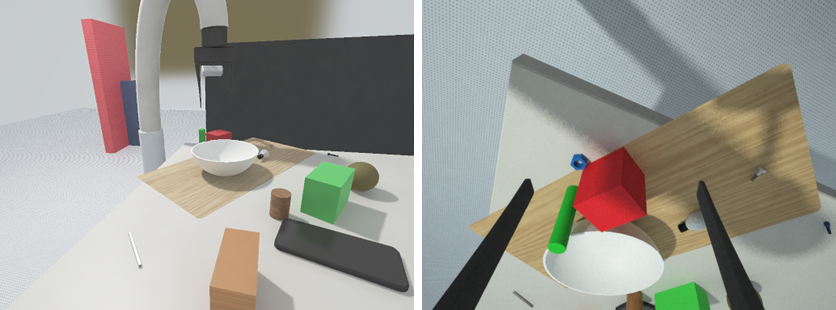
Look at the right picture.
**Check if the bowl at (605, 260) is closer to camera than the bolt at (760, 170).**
No

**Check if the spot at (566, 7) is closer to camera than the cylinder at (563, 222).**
No

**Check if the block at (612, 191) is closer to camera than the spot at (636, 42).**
Yes

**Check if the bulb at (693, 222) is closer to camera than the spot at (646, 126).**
No

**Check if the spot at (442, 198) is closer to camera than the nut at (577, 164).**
No

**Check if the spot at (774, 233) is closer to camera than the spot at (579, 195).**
No

